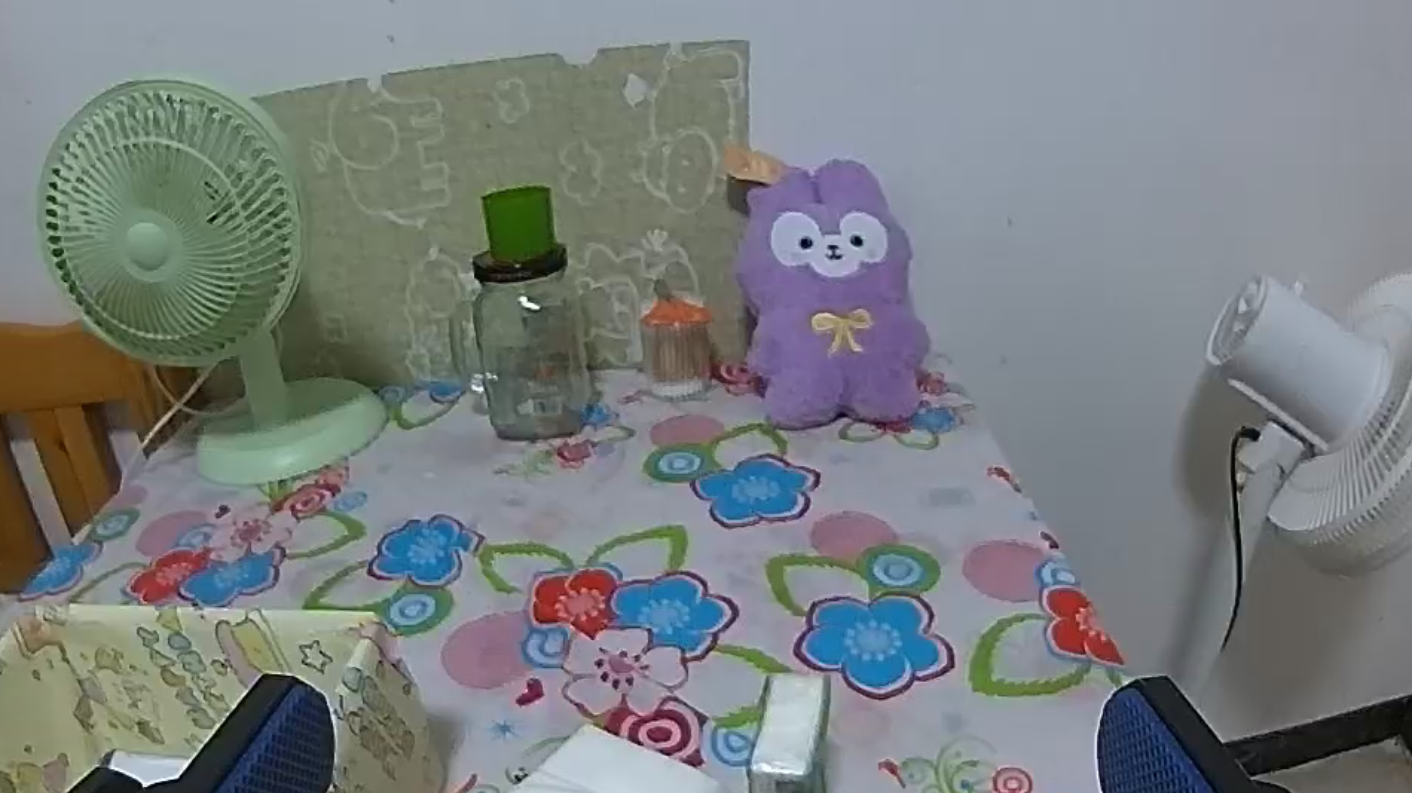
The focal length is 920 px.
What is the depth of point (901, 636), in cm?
46.7
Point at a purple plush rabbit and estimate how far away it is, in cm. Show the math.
Location: (843, 339)
Endpoints: (749, 309), (908, 285)
Size in the image = sqrt((908 - 749)^2 + (309 - 285)^2) = 161 px
True size ≈ 12.6 cm
Distance = focal length * true size / size in the image = 920 * 12.6 / 161 = 72.0 cm
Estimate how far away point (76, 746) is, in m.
0.348
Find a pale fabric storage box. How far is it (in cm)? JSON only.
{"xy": [75, 680], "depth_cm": 35.3}
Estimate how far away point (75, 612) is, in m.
0.343
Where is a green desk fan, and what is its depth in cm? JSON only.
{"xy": [167, 192], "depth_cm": 52.5}
